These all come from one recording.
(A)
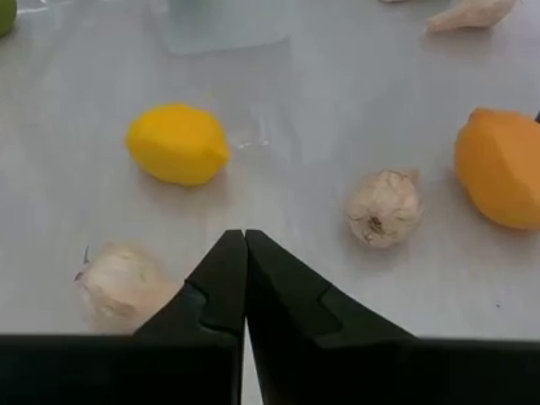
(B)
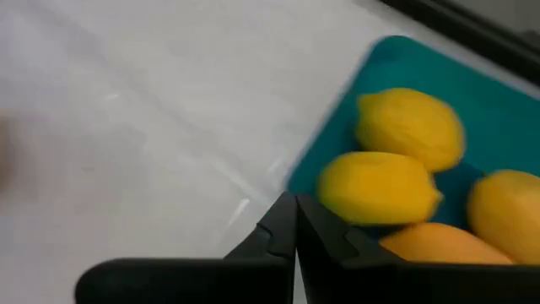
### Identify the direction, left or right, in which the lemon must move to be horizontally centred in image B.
left

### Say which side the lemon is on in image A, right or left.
left

